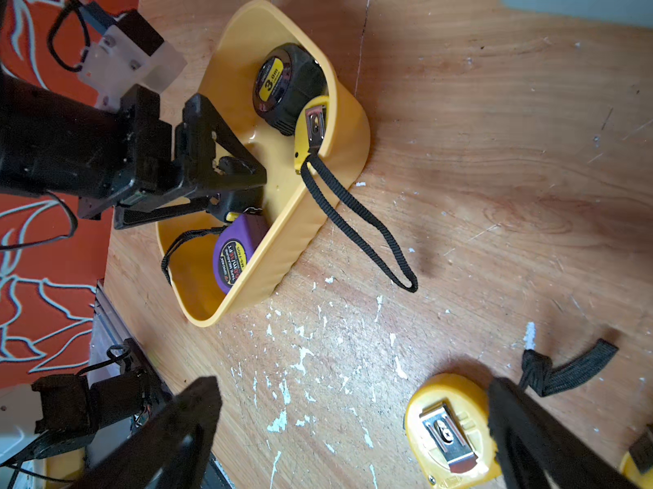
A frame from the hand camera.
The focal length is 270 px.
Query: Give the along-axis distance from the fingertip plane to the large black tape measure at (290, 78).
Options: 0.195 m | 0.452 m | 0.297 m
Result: 0.195 m
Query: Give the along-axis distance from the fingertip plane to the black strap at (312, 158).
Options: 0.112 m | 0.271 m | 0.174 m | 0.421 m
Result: 0.112 m
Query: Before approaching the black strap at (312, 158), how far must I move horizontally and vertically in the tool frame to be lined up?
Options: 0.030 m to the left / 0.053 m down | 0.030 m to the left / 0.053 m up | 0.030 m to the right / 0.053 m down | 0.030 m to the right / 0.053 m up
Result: 0.030 m to the left / 0.053 m up
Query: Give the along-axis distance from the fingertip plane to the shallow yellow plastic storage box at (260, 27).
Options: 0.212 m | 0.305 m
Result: 0.212 m
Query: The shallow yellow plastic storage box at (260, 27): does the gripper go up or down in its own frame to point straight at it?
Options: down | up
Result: up
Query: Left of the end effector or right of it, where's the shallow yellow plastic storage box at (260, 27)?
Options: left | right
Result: left
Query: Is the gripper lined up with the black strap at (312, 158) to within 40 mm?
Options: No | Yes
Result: No
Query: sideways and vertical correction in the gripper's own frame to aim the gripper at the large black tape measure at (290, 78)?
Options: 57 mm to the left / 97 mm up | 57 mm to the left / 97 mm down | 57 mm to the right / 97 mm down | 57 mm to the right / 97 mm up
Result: 57 mm to the left / 97 mm up
